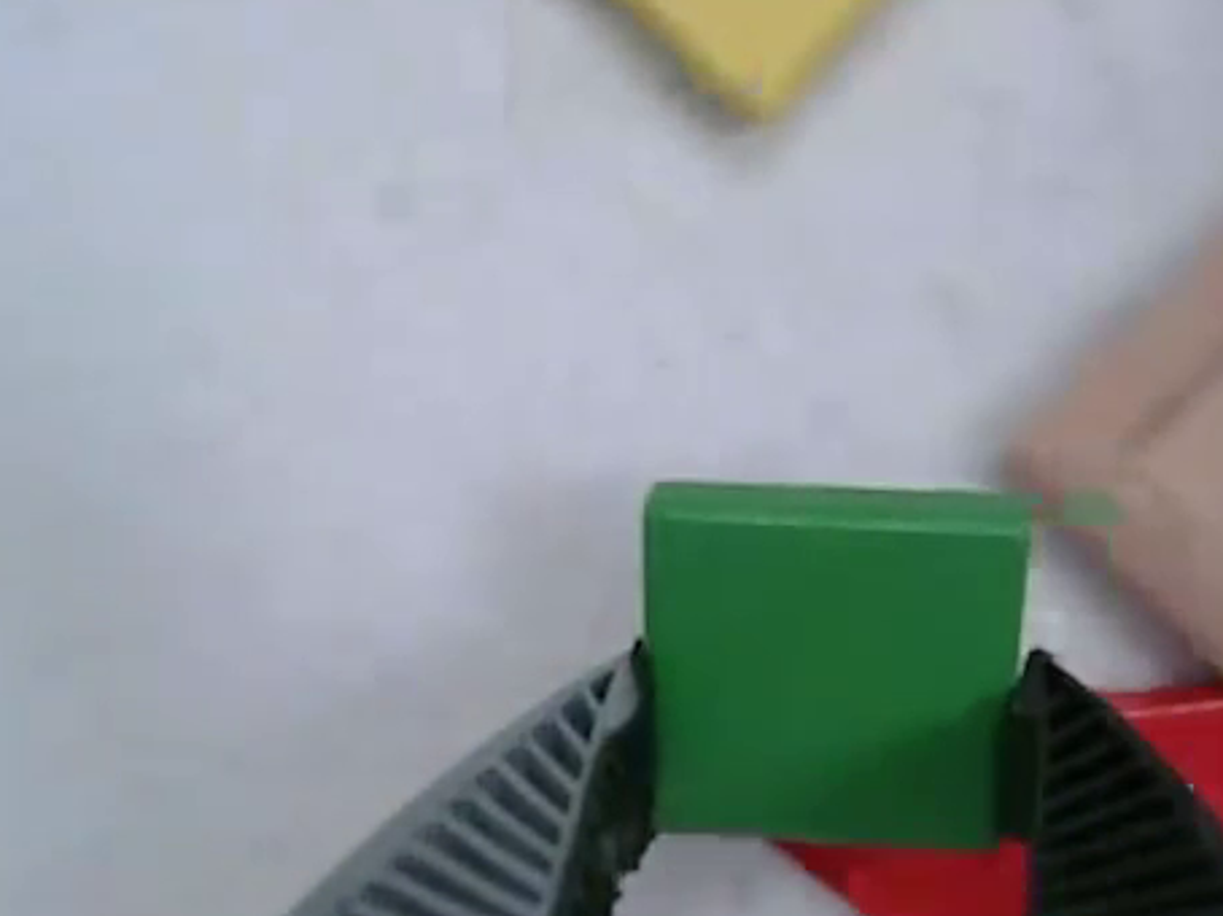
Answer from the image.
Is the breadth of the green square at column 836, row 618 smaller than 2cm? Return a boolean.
False

